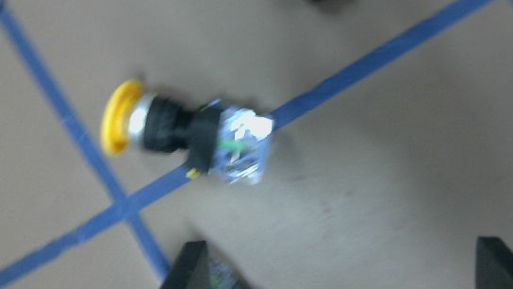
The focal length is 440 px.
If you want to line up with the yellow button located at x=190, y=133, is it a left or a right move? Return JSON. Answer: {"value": "left"}
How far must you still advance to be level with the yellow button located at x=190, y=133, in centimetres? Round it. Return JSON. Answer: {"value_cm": 5}
